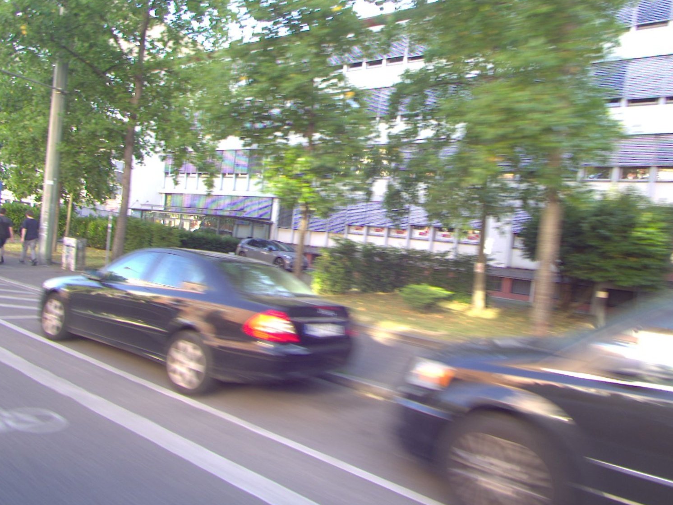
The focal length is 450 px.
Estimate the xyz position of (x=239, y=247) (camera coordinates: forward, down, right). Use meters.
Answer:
(25.27, -0.22, -5.31)

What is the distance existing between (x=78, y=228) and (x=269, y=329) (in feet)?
88.5

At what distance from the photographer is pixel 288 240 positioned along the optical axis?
30.7 metres

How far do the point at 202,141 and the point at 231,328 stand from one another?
12679 mm

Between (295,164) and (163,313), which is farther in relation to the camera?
(295,164)

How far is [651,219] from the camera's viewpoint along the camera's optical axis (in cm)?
1157

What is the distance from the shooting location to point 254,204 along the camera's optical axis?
32618 millimetres

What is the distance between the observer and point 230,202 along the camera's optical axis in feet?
112

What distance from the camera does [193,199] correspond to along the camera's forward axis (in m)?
36.6

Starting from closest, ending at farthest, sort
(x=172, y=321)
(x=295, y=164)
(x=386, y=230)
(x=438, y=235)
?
1. (x=172, y=321)
2. (x=295, y=164)
3. (x=438, y=235)
4. (x=386, y=230)

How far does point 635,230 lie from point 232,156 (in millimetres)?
28285

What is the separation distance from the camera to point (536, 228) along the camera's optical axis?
16.3 metres

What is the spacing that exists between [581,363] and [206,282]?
12.0 ft

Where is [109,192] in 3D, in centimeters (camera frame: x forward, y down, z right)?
(2443, -300, -1176)

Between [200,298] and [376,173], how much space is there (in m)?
9.46

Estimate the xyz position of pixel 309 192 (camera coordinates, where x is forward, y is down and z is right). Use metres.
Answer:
(11.00, -1.41, -0.64)

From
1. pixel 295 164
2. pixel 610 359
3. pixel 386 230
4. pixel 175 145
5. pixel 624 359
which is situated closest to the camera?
pixel 624 359

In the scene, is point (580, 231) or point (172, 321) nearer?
point (172, 321)

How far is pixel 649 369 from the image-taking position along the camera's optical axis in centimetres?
218

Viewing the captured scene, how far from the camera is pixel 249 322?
4280 millimetres

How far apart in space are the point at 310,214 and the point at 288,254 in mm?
11604

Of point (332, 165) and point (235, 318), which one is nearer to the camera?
point (235, 318)

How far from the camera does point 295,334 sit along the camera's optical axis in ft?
14.8
